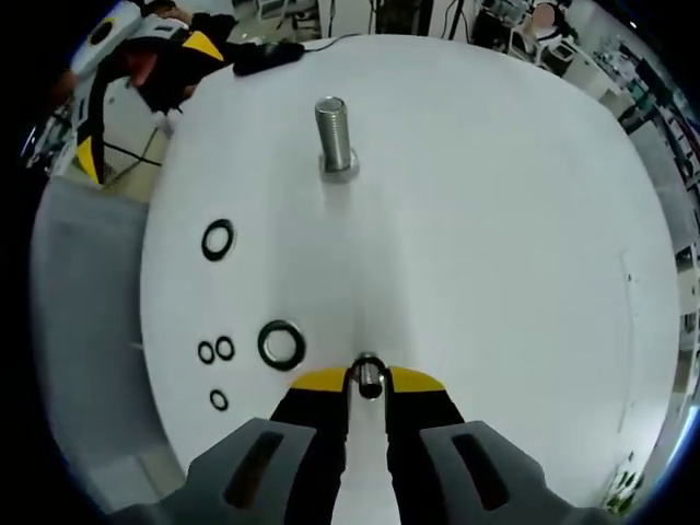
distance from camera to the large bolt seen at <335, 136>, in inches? 5.1 in.
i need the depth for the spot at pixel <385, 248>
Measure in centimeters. 15.9 cm.
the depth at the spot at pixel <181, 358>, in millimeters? 144 mm.
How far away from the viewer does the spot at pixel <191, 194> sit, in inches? 7.0 in.
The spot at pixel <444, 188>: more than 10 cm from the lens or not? Yes.
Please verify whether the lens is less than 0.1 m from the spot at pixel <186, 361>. No.
